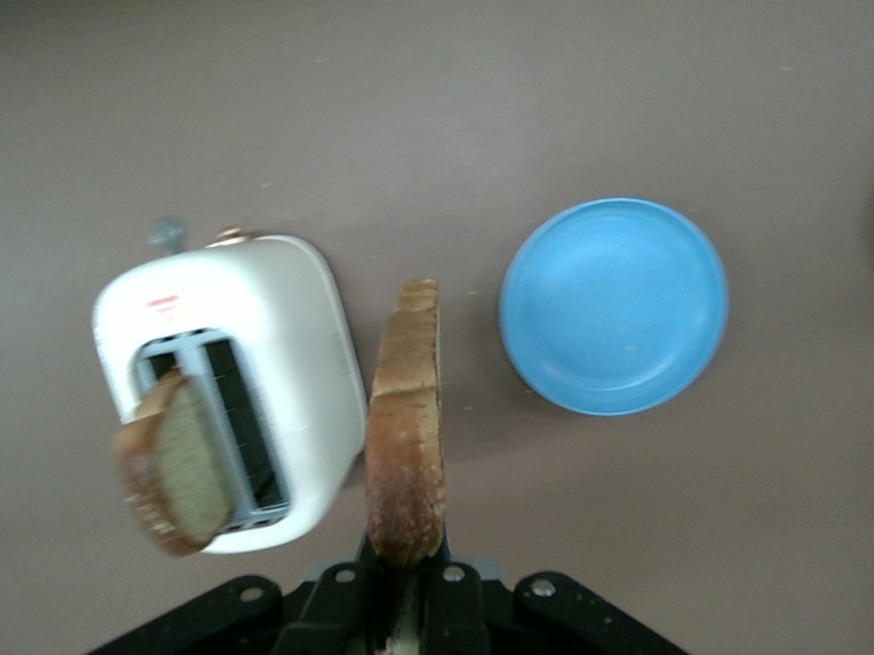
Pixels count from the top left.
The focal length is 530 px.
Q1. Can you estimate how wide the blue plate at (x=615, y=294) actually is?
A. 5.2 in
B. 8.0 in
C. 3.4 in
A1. B

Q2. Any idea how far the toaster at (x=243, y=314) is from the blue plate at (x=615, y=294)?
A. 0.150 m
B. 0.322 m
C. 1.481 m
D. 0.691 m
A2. B

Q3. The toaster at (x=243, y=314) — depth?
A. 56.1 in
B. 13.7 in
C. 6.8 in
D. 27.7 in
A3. B

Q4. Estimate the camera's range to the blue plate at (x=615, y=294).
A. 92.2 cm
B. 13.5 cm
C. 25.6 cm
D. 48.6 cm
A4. D

